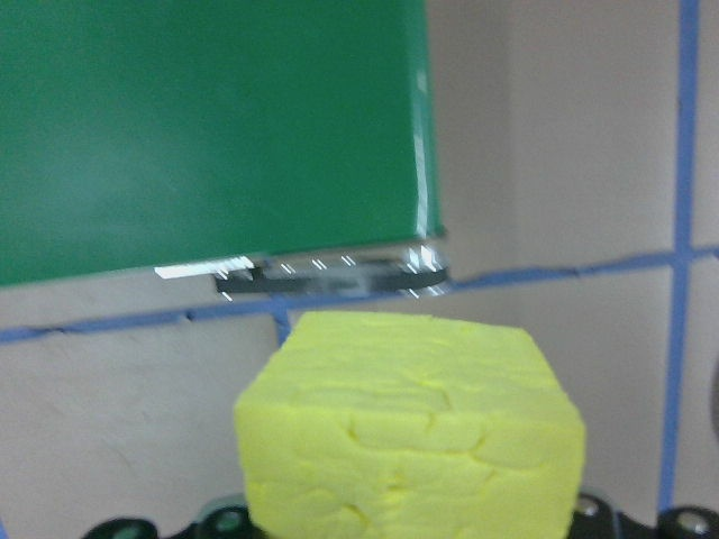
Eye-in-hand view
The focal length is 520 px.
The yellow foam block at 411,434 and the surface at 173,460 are 14.8 in apart.
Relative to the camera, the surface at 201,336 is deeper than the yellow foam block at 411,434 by 10.8 in.
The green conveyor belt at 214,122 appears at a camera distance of 9.0 in.
